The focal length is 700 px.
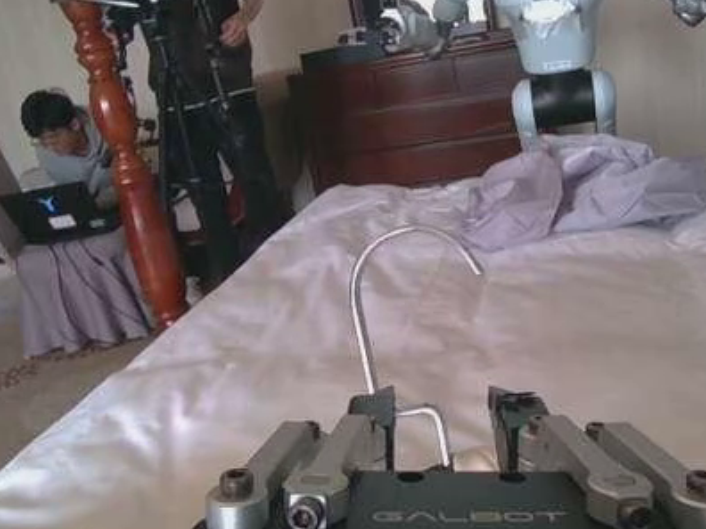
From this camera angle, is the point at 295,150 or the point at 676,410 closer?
the point at 676,410

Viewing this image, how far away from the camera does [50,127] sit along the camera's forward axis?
9.772 feet

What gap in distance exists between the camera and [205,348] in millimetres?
989

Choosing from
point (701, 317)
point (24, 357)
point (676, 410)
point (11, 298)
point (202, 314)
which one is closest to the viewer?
point (676, 410)

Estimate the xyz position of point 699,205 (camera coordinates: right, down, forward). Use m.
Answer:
(0.584, -0.099, 1.127)

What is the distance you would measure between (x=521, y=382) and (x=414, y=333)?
198mm

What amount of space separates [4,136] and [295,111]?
2.112 m

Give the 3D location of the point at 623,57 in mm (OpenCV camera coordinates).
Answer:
(1303, -999, 3248)

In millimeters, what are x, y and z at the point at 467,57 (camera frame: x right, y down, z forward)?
(501, -899, 2985)

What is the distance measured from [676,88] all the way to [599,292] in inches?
108.59

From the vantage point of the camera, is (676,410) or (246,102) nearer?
(676,410)

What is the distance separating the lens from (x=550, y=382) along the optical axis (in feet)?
2.374

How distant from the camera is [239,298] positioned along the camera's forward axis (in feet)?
3.865

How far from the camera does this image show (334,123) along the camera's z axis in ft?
10.663

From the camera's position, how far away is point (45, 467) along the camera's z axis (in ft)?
2.533

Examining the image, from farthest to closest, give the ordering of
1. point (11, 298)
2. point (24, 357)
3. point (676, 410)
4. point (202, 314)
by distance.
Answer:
point (11, 298), point (24, 357), point (202, 314), point (676, 410)

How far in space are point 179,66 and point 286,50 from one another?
1544mm

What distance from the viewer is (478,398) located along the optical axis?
0.726 m

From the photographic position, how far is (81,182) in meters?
2.772

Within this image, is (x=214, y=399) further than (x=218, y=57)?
No

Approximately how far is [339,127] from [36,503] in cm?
269.5

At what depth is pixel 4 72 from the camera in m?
4.200

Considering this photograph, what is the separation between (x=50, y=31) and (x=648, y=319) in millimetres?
4052
